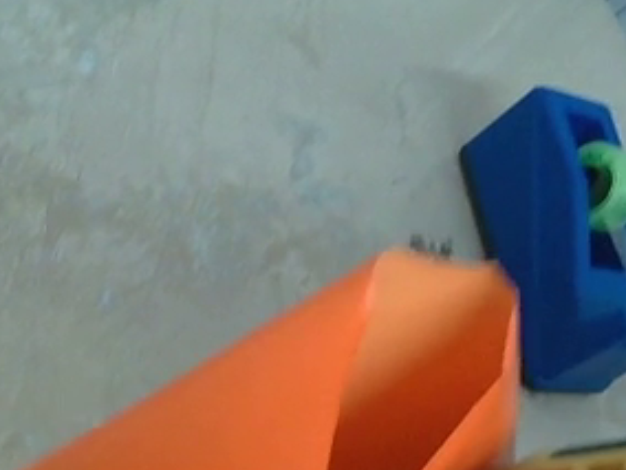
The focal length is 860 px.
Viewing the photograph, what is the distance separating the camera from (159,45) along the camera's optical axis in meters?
0.426

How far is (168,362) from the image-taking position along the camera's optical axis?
34.1 cm

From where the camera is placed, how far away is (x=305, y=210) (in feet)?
1.389

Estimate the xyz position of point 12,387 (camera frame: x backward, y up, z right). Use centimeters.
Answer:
(-30.2, -5.5, -10.8)

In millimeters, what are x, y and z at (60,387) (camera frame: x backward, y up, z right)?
(-312, -56, -93)

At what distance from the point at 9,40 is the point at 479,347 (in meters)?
0.301

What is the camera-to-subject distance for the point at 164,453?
13.1cm

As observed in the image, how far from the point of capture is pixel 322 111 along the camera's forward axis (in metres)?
0.467

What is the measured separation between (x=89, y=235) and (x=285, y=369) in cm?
24.0

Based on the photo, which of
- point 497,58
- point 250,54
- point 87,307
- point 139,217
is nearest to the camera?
point 87,307

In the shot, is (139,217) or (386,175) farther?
(386,175)

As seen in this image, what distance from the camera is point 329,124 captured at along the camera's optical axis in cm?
46.5

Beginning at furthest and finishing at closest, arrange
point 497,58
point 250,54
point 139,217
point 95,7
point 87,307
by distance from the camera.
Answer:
point 497,58 → point 250,54 → point 95,7 → point 139,217 → point 87,307

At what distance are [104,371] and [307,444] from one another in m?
0.209

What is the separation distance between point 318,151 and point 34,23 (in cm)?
14.9

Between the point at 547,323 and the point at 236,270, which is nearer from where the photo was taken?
the point at 236,270

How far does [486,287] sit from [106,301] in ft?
0.761

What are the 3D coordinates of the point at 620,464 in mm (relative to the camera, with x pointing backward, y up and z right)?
(-174, -47, 63)

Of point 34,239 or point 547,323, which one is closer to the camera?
point 34,239

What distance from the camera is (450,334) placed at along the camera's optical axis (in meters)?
0.141

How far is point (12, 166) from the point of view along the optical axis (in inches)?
13.68

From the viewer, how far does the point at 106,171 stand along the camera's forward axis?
0.371 meters
